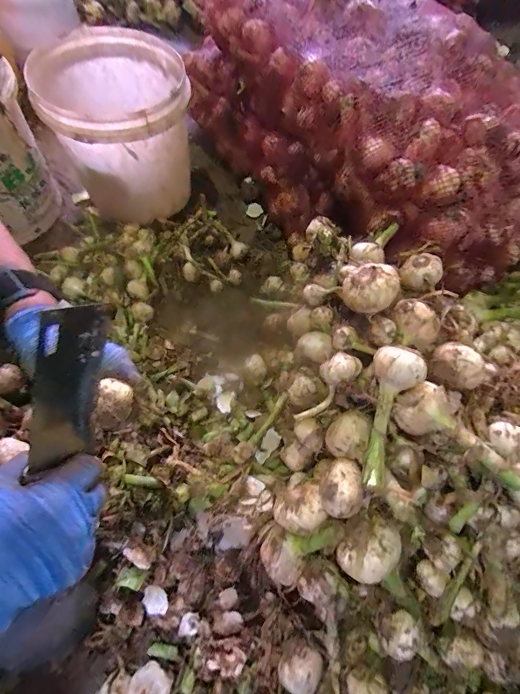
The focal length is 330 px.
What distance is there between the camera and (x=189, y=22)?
1.122 m

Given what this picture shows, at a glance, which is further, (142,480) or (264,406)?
(264,406)

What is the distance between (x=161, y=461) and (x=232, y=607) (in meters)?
0.202

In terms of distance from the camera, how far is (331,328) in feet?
1.350

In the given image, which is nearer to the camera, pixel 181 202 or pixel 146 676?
pixel 146 676

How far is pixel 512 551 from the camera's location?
0.372 meters

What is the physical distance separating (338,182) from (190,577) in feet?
1.963

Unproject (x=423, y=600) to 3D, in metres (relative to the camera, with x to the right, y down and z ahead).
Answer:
(0.196, 0.302, 0.392)

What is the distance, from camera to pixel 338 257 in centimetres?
43.9

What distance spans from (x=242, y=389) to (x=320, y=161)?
0.389 m

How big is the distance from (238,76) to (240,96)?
0.109 ft

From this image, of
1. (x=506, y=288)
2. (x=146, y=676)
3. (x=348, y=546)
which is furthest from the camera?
(x=506, y=288)

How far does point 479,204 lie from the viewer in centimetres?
42.8

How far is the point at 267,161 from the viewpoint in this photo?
2.224 ft

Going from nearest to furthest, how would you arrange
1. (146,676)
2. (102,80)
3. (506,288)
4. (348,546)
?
(348,546)
(146,676)
(506,288)
(102,80)

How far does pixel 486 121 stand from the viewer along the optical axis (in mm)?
428

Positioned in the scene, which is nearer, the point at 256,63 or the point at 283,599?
the point at 283,599

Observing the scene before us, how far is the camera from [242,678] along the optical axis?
1.206ft

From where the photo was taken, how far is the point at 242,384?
1.816ft

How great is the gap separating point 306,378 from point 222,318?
9.35 inches

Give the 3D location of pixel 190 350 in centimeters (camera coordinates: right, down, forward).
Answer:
(-12.1, 0.7, 57.2)

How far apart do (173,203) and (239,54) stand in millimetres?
283

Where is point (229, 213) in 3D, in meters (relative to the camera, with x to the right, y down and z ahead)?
(-0.069, -0.302, 0.746)
